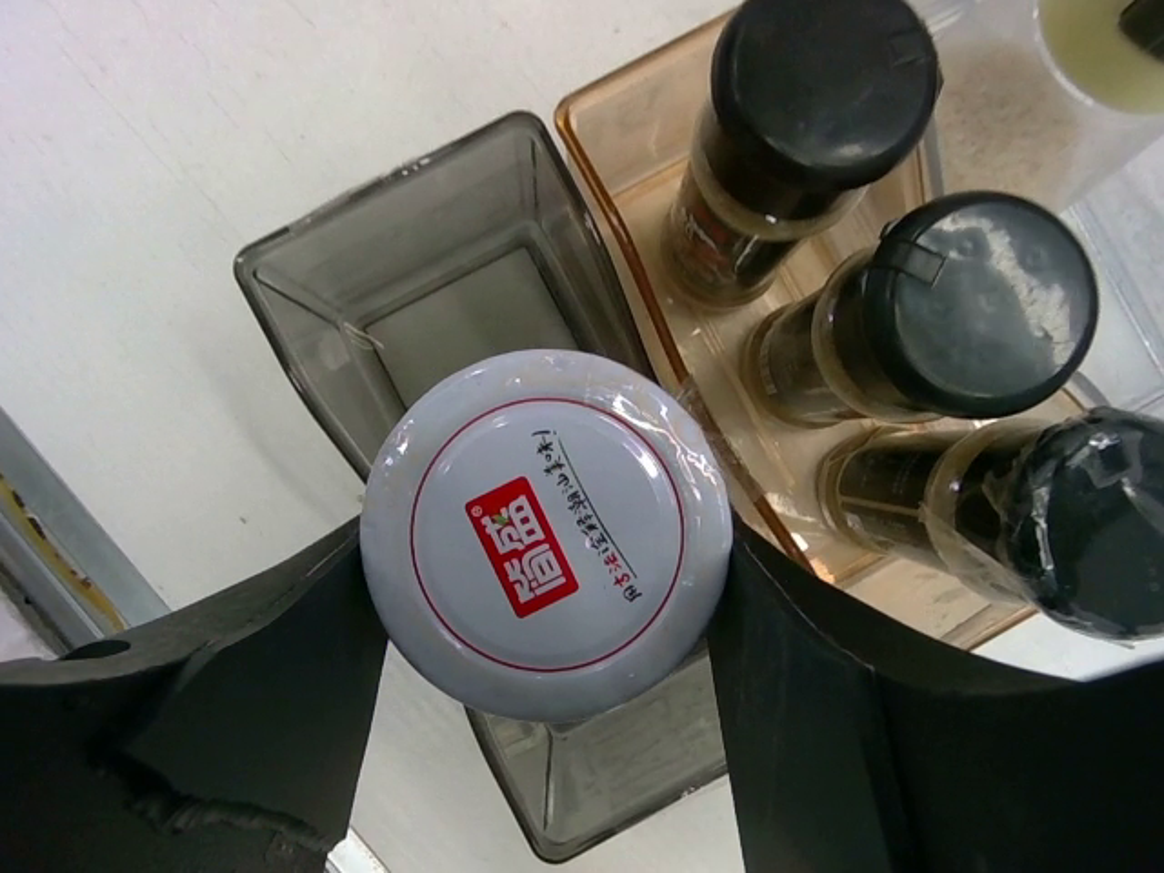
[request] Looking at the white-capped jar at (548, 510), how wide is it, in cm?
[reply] 6.1 cm, roughly.
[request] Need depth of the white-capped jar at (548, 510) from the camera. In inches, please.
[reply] I'd say 4.5 in.
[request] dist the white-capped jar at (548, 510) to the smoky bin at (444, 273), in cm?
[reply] About 13.4 cm apart.
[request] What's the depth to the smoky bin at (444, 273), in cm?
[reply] Somewhere near 22.6 cm.
